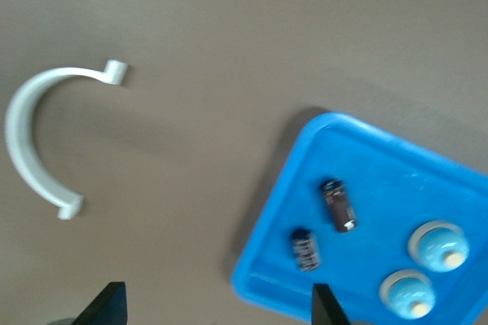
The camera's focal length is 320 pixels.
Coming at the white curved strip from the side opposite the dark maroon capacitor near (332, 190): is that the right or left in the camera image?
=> Left
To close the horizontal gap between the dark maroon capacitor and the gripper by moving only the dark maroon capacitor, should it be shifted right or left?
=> Left
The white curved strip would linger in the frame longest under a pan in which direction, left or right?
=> Left
